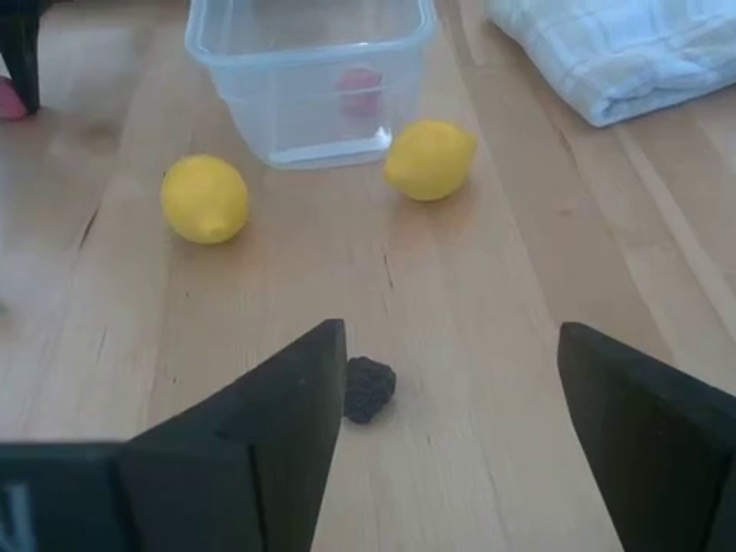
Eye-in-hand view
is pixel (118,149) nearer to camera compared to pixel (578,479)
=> no
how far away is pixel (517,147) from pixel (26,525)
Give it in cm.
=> Somewhere around 30.7 cm.
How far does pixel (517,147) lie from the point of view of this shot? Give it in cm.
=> Roughly 30.5 cm.
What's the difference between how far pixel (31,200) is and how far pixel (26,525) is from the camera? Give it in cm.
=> 27.3 cm behind.
